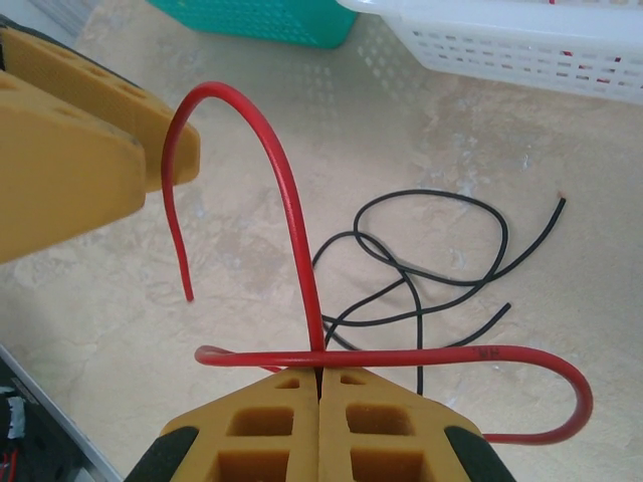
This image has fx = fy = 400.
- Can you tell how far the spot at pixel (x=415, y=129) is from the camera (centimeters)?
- roughly 29.5 cm
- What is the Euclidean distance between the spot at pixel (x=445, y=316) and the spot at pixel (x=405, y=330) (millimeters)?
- roughly 27 mm
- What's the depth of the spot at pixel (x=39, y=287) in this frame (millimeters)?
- roughly 407 mm
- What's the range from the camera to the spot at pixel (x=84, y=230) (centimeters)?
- roughly 7.6 cm
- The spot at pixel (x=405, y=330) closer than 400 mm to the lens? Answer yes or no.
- yes
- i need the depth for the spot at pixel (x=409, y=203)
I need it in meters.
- roughly 0.281 m
